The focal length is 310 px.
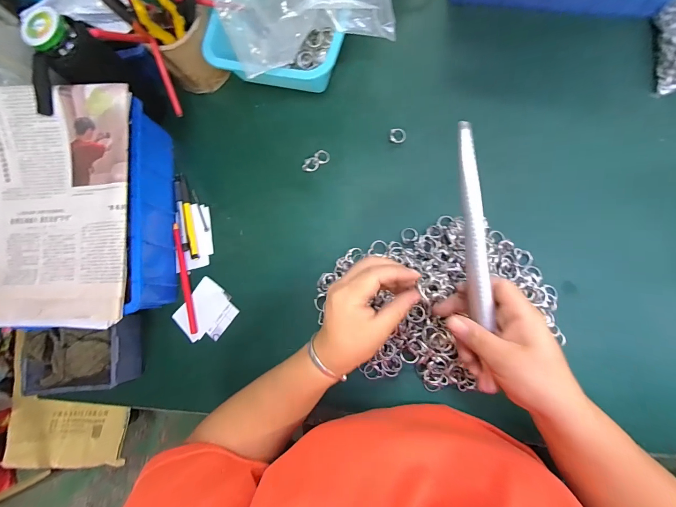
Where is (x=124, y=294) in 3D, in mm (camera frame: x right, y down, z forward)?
(-256, 49, 367)

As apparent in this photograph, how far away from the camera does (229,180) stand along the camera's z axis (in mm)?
464

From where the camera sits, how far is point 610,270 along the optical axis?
38.8 centimetres

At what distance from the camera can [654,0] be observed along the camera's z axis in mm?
377

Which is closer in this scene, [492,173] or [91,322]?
[91,322]

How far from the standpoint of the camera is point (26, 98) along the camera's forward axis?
364 mm

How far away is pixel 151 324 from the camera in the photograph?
0.464 metres

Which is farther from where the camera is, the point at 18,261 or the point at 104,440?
the point at 104,440

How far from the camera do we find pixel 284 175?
0.455 m

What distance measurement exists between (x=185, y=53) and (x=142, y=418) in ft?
4.585

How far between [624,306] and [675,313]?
0.138ft

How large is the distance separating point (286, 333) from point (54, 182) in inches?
13.60

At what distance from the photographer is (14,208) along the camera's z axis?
38.4 cm

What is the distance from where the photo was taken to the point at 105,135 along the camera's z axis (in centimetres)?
37.6

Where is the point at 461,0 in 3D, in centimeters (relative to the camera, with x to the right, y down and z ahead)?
(17.5, -35.7, 43.2)

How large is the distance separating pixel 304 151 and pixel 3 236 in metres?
0.406

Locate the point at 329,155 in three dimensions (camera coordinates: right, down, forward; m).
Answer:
(-0.013, -0.142, 0.444)

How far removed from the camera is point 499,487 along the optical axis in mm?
235

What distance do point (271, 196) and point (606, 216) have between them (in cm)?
44.7

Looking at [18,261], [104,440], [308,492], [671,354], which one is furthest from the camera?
[104,440]

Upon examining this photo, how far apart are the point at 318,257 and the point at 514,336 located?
10.02 inches

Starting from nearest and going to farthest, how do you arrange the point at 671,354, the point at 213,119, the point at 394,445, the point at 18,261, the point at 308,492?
the point at 308,492
the point at 394,445
the point at 671,354
the point at 18,261
the point at 213,119

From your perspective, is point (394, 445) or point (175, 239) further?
point (175, 239)
